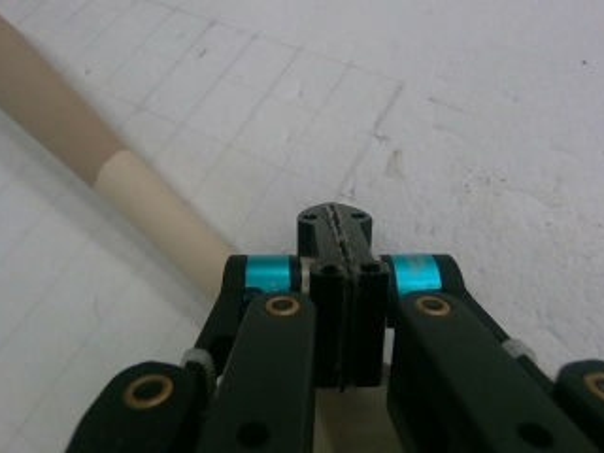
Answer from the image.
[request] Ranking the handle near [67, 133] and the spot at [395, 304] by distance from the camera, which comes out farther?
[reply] Farther: the handle near [67, 133]
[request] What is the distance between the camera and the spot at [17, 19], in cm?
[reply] It's roughly 16.8 cm from the lens.
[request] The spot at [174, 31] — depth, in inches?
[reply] The camera is 6.2 in from the spot at [174, 31].
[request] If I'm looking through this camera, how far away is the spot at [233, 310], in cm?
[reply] Depth: 7.4 cm.
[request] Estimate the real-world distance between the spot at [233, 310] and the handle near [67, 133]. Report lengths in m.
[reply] It comes to 0.087 m.
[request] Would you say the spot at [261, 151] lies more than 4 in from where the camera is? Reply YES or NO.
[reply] YES
